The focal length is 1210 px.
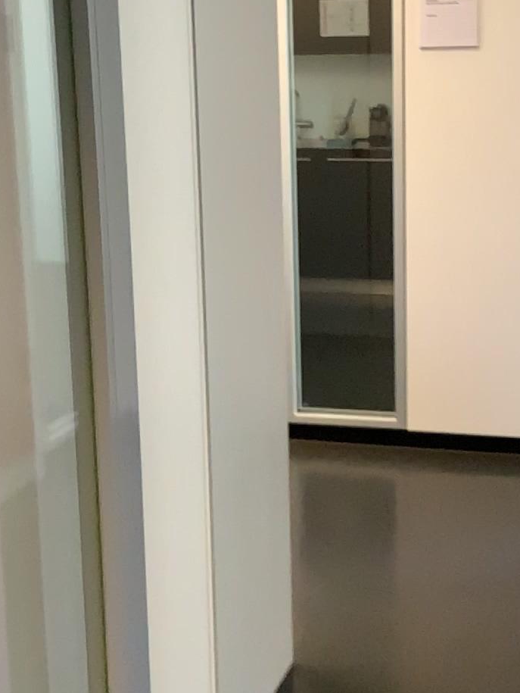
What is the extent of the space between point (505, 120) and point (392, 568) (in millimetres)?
1650

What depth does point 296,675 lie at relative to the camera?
118 inches

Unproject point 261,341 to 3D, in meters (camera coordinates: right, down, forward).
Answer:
(0.00, -0.01, 2.67)

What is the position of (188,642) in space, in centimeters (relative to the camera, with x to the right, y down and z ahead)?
(-13, 56, 236)

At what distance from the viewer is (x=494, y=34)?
4124mm

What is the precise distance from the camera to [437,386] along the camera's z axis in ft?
14.8

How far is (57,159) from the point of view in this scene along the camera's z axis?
1761 mm

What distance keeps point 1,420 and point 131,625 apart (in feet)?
1.19

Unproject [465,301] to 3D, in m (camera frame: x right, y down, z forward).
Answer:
(0.76, -0.16, 4.40)

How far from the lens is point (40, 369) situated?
180cm

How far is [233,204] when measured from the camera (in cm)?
255

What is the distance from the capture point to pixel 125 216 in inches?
67.5

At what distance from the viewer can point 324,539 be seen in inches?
149

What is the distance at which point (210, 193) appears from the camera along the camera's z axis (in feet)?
8.21
